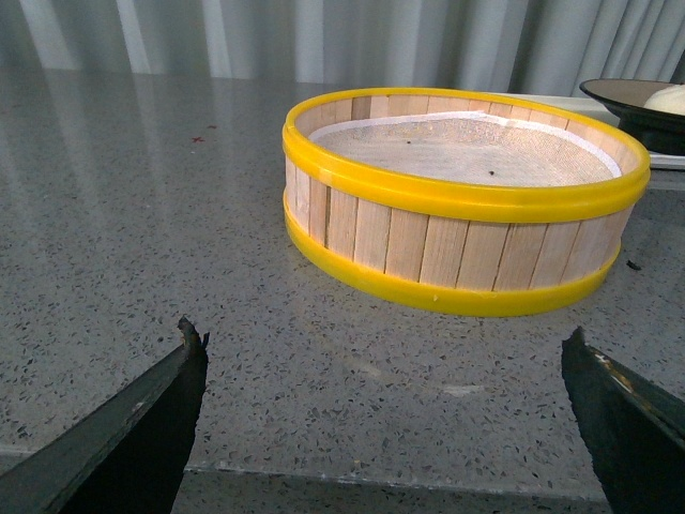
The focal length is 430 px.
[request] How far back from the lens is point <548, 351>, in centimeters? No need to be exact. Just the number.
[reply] 19
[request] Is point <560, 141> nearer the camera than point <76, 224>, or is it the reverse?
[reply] point <76, 224>
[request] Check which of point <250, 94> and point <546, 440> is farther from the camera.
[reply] point <250, 94>
